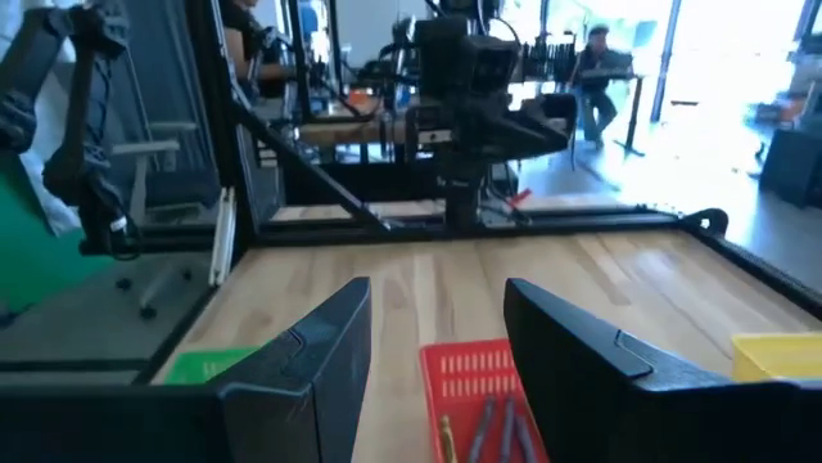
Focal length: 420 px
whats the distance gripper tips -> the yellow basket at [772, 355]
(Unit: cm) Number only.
40
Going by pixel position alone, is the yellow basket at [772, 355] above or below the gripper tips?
below
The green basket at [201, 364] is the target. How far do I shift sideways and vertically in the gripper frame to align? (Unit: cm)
left by 20 and down by 19
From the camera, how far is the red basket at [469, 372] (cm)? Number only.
38
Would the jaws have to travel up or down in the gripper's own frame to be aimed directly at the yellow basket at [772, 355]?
down
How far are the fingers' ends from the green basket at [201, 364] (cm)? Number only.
34
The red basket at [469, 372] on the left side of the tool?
no
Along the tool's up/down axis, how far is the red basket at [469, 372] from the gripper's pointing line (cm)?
down by 19
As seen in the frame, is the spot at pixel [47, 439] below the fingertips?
yes
